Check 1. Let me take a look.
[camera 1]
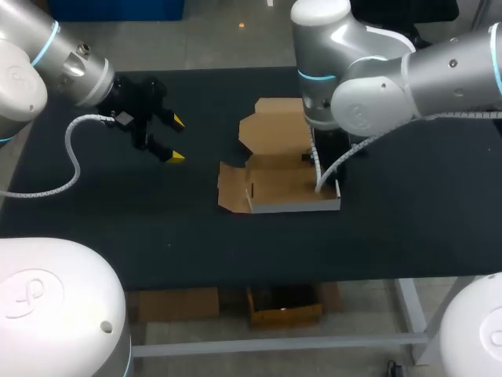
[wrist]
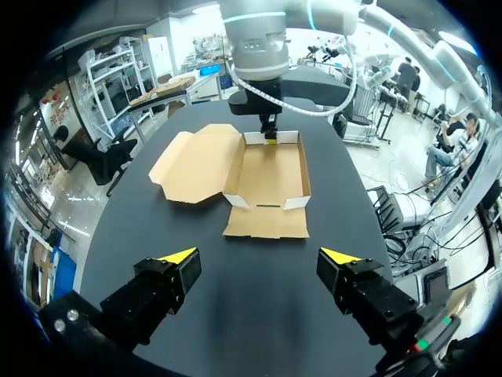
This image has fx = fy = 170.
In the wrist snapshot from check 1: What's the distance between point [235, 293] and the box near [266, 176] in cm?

23.5 centimeters

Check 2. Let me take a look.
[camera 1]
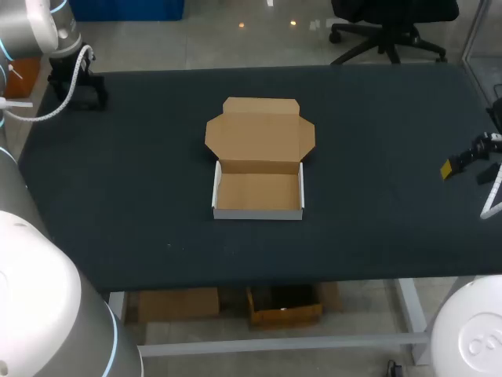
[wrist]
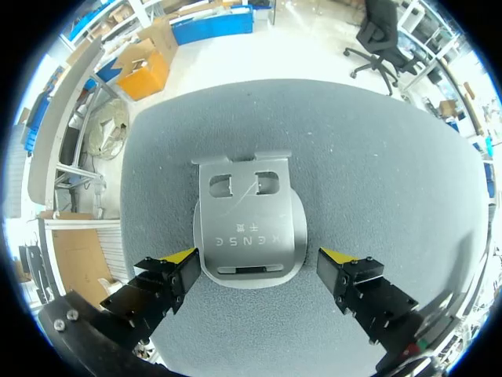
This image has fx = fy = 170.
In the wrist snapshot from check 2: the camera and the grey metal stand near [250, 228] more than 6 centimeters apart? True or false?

true

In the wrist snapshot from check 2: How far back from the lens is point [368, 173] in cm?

12.7 centimeters

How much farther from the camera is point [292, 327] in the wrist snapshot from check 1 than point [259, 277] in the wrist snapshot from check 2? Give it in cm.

7.9 centimeters

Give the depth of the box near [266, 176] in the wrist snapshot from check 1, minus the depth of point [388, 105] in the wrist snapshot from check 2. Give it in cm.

21.2 centimeters

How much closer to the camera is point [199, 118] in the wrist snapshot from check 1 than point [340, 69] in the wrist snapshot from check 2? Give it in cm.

38.2 centimeters

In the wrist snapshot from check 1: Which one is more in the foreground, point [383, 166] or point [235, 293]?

point [235, 293]

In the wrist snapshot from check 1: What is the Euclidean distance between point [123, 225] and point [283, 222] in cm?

37.4 centimeters

